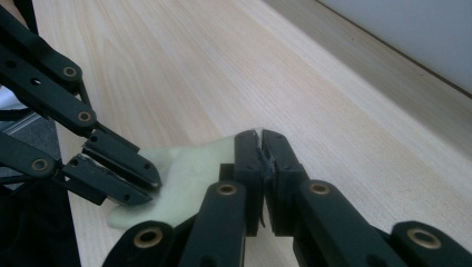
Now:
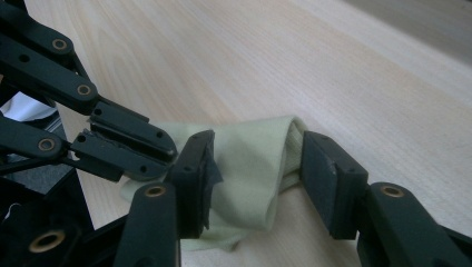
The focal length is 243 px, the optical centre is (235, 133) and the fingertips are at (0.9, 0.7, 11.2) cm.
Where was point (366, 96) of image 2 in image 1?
[339, 137]
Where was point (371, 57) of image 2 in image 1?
[346, 104]
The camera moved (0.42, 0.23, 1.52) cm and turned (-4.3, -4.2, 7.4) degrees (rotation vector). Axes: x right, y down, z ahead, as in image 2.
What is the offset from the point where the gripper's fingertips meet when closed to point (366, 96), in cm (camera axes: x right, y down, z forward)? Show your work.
Same point in image 1: (339, 137)
Lens distortion: small
Corrected for the turn = (339, 137) rotated by (4.3, 4.2, -7.4) degrees = (360, 103)
Parallax in y = 103 - 96 = 7 px, too small to triangulate
Depth ≈ 12.4 cm
Right of the camera = (x - centre x) × depth / focal length = (366 - 235) × 12.4 / 243 = 6.7 cm
Down from the camera = (y - centre y) × depth / focal length = (96 - 133) × 12.4 / 243 = -1.9 cm
Offset = (right, down, depth) - fingertips = (6.7, -1.9, 12.4) - (0.9, 0.7, 11.2) = (5.8, -2.6, 1.2) cm
Between the fingers? no
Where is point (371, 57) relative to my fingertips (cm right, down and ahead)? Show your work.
Same point in image 1: (346, 104)
Lens distortion: small
Corrected for the turn = (346, 104) rotated by (4.3, 4.2, -7.4) degrees = (364, 68)
Parallax in y = 68 - 57 = 11 px
Pixels from centre = 68 - 133 = -65 px
Depth = (focal length × move down - pixels from centre × move ahead) / parallax = (243 × 0.23 - (-65) × 1.52) / 11 = (55.89 - (-98.8)) / 11 = 154.69 / 11 = 14.1 cm
Right of the camera = (x - centre x) × depth / focal length = (371 - 235) × 14.1 / 243 = 7.9 cm
Down from the camera = (y - centre y) × depth / focal length = (57 - 133) × 14.1 / 243 = -4.4 cm
Offset = (right, down, depth) - fingertips = (7.9, -4.4, 14.1) - (0.9, 0.7, 11.2) = (7.0, -5.1, 2.9) cm
Between the fingers? no
